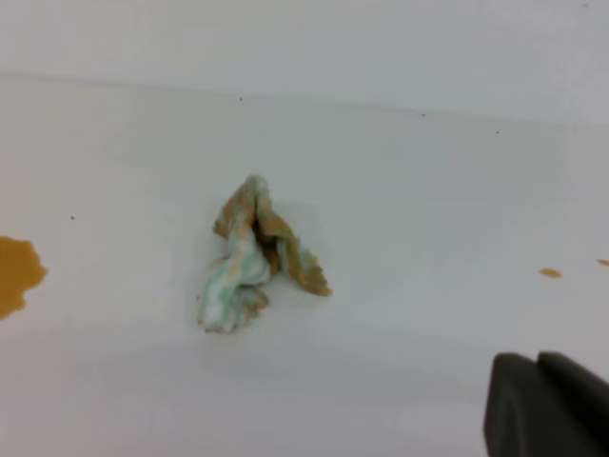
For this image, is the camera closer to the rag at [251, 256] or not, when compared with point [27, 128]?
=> Yes.
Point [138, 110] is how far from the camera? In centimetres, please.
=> Approximately 54.0 cm.
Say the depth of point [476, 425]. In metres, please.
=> Around 0.305 m.
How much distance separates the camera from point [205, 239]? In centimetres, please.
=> Point [205, 239] sits about 40.4 cm away.
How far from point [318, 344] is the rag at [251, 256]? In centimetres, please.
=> About 6.4 cm apart.
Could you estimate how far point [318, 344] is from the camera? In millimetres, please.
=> Somewhere near 337 mm.
